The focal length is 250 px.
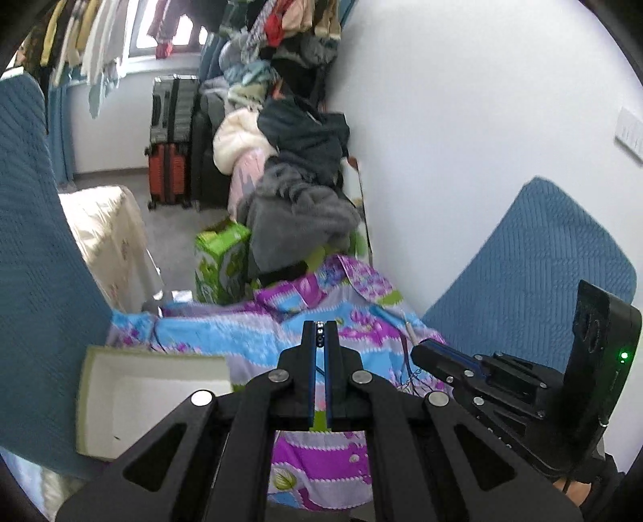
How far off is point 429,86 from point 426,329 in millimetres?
738

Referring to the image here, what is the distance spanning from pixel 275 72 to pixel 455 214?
1166 mm

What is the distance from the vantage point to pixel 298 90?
3.598ft

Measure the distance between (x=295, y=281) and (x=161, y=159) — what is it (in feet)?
3.761

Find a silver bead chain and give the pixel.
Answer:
(320, 335)

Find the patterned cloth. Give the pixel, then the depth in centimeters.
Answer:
(261, 333), 48.0 centimeters

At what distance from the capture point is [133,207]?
579 mm

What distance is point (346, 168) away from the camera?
951 mm

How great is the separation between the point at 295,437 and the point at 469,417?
37.5cm

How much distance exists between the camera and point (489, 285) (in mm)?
436

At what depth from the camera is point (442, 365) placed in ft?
0.471

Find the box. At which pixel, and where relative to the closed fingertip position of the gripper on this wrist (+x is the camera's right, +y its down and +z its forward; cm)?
[121, 357], offset (-30.7, 11.0, 14.2)

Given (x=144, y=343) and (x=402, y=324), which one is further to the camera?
(x=402, y=324)

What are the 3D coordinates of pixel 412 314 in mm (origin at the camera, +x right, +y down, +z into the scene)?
(245, 128, 603)

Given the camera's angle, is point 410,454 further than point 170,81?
No

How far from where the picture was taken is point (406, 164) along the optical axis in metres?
0.738

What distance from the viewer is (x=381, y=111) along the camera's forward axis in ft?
2.678

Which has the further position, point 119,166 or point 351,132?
point 119,166

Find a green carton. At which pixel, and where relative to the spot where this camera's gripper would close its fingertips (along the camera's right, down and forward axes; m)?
(221, 261), offset (-0.310, -0.046, 0.620)

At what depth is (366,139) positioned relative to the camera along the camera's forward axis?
927 millimetres

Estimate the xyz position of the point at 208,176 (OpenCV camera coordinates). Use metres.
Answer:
(-0.629, -0.503, 1.247)
